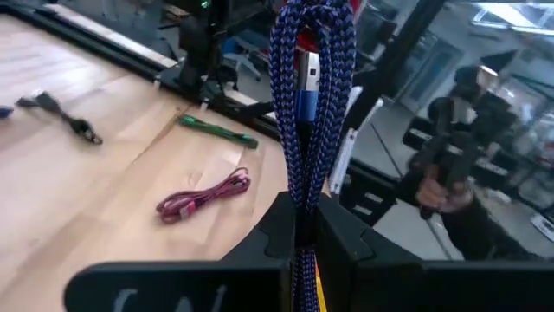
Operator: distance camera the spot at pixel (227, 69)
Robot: 29.9 inches.
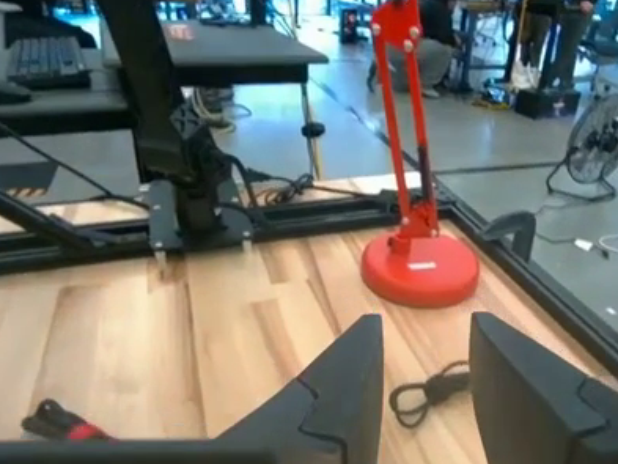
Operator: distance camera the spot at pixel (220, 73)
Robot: 44.1 inches.
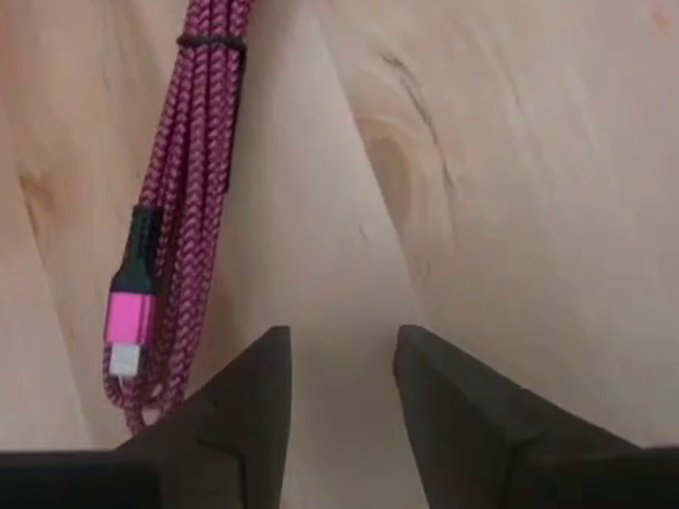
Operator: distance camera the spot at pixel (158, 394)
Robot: 4.1 inches.
